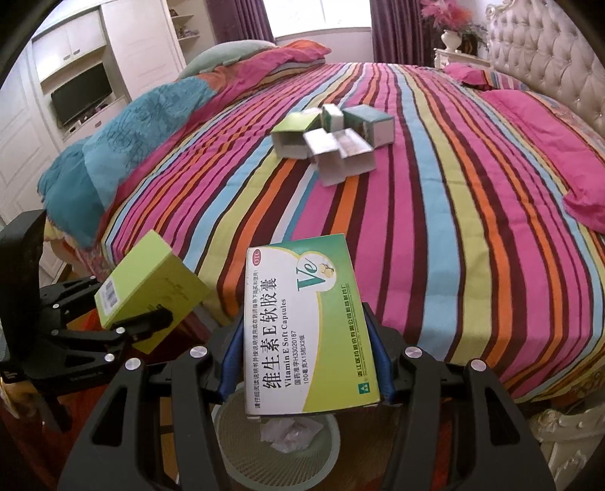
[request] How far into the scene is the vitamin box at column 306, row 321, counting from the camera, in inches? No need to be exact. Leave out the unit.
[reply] 4
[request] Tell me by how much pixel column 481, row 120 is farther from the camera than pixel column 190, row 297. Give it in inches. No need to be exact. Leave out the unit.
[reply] 8
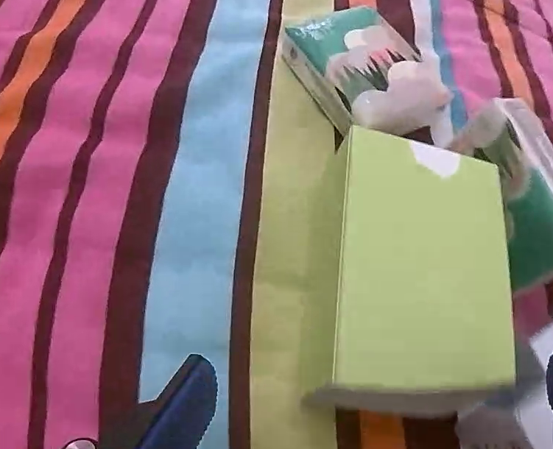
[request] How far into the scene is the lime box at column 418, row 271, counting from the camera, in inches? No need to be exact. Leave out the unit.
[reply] 5
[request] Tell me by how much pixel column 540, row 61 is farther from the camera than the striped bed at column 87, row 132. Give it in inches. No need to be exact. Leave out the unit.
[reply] 3
